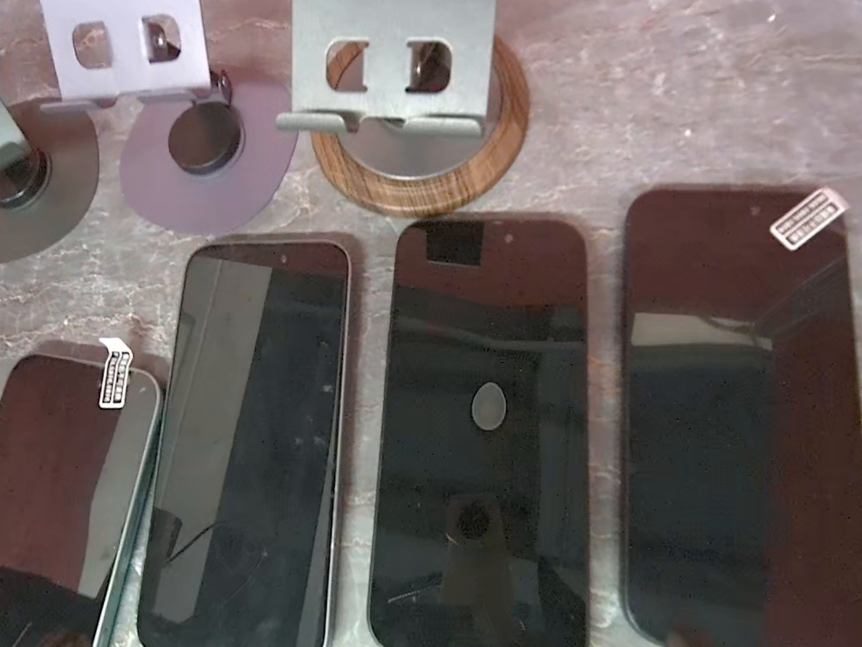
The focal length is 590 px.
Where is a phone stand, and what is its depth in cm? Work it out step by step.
Location: (410, 86)
Edge pixels: (294, 19), (494, 19)
Apparent size = 494 - 294 = 200 px
True size: about 6.6 cm
Distance = focal length * true size / apparent size = 590 * 6.6 / 200 = 19.5 cm
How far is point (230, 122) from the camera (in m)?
0.266
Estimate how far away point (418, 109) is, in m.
0.197
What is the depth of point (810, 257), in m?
0.204
